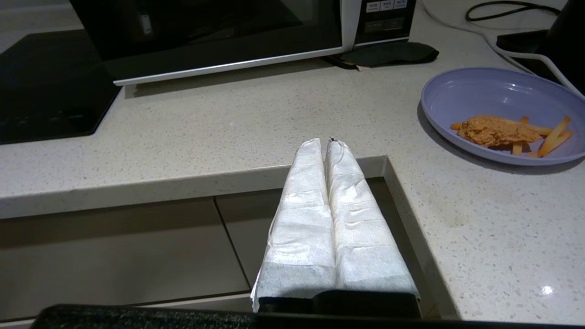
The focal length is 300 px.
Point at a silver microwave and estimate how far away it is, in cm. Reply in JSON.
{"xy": [161, 39], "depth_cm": 43.2}
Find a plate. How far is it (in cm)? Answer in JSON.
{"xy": [466, 92], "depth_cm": 40.8}
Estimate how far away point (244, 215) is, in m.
0.435
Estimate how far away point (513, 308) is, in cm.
22.3
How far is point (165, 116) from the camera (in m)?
0.441
